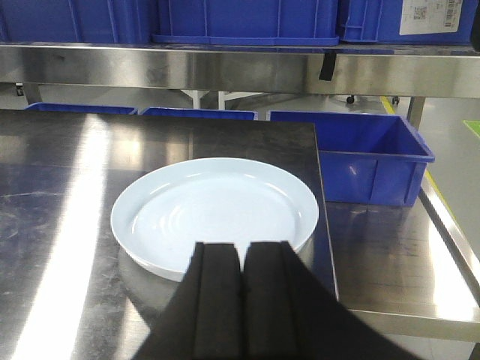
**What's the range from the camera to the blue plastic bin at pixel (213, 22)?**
70.3 centimetres

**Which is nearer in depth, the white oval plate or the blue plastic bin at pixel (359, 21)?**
The white oval plate

